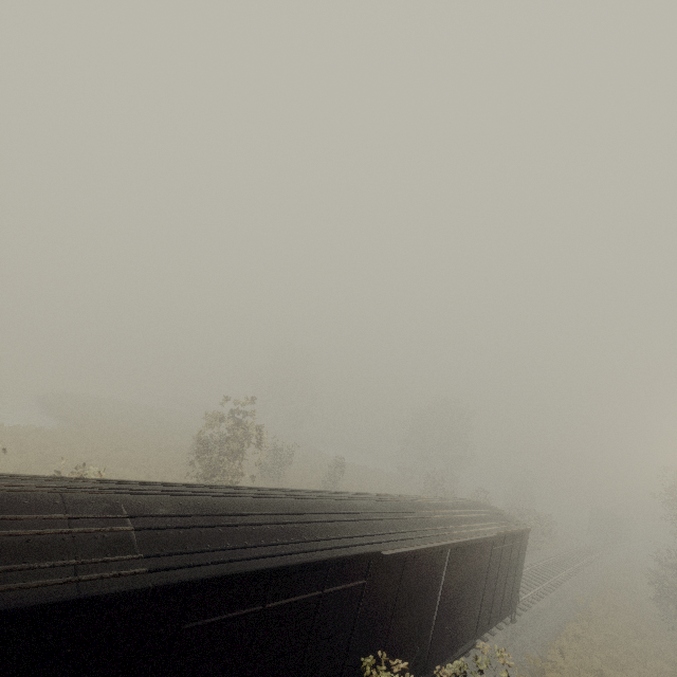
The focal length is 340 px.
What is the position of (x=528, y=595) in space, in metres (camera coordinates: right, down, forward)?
(11.47, 15.50, 20.45)

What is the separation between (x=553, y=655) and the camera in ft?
49.3

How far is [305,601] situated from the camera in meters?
5.80

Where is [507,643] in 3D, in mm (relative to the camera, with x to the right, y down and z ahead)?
(7418, 13418, 14883)

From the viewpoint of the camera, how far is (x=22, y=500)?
14.5 ft

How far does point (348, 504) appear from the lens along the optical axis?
918cm

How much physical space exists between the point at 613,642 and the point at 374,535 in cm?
2253

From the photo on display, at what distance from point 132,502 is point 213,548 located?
1511 mm

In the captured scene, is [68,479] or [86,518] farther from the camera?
[68,479]

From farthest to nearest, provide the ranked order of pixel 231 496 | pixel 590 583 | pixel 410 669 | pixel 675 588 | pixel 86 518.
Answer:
1. pixel 590 583
2. pixel 675 588
3. pixel 410 669
4. pixel 231 496
5. pixel 86 518

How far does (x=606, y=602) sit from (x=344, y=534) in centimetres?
3159

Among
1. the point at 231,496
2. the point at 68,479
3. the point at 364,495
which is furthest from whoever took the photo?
the point at 364,495

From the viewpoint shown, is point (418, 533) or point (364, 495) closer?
point (418, 533)

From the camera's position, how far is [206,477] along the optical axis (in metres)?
18.4

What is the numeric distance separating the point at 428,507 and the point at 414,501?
532 millimetres

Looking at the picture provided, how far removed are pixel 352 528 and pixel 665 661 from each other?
25244 mm

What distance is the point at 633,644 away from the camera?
1936cm

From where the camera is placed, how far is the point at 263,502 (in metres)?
7.18

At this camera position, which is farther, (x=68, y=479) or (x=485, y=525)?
(x=485, y=525)
